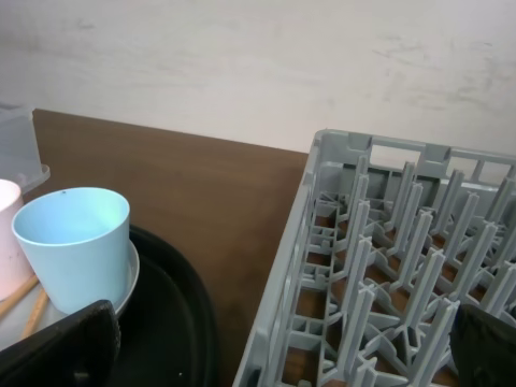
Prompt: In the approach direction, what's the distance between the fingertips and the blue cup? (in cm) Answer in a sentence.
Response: Depth-wise, along the approach, the blue cup lies in front of the fingers by 19.0 centimeters.

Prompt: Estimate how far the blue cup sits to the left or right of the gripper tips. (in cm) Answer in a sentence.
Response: The left/right gap between the gripper fingers and the blue cup measures 18.8 centimeters to the left.

